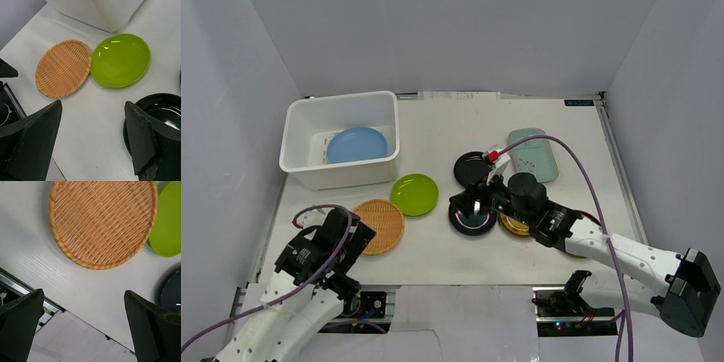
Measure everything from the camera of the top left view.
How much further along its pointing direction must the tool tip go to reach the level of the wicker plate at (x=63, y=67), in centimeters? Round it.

Approximately 25 centimetres.

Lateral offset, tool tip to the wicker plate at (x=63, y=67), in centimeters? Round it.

Left: 10 centimetres.

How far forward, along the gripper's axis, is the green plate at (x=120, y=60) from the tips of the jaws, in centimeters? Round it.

Approximately 22 centimetres.

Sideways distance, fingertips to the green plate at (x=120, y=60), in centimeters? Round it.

Right: 6 centimetres.

